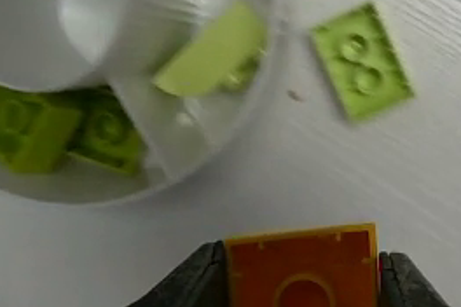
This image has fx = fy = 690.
In a selfie-style mirrored version of this photo, is the lime green brick at <353, 44> on the left side? yes
If the goal is to get the lime green brick at <353, 44> farther from the photo's vertical midline, should I tap its right or left side? left
